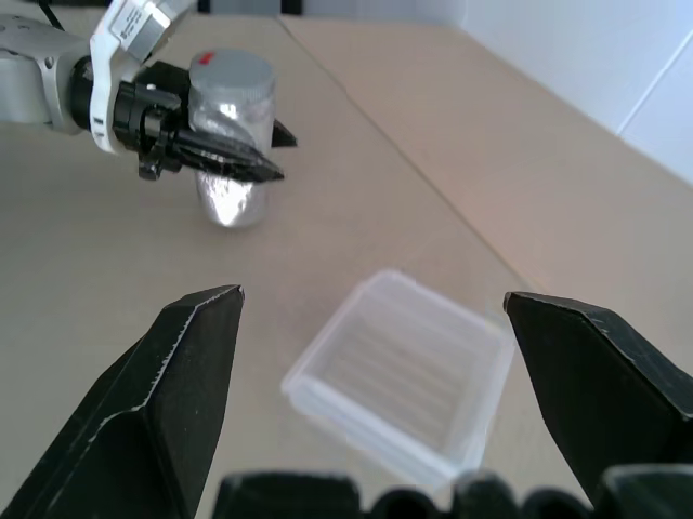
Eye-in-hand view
[INFO] lens-to-spot at pixel [376, 450] distance: 25.0 cm
[INFO] lens-to-spot at pixel [520, 242] distance: 43.2 cm
[INFO] lens-to-spot at pixel [33, 83] distance: 25.7 cm
[INFO] lens-to-spot at pixel [177, 367] distance: 6.6 cm
[INFO] lens-to-spot at pixel [482, 284] distance: 37.5 cm
